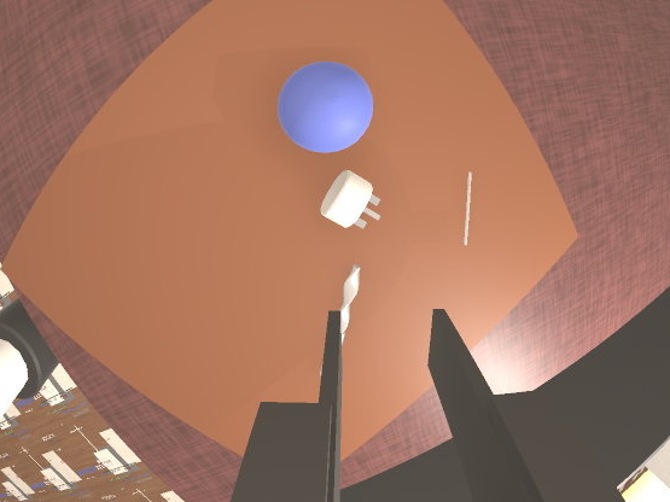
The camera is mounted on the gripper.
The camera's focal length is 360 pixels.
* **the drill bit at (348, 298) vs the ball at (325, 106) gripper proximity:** the ball
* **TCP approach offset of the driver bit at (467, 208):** 21.9 centimetres
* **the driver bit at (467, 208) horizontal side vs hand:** right
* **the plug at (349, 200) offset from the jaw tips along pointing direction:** 15.5 centimetres
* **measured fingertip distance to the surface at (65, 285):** 29.5 centimetres
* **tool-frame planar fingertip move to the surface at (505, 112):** right by 13.9 centimetres / up by 11.2 centimetres
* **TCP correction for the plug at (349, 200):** left by 1.2 centimetres / up by 2.7 centimetres
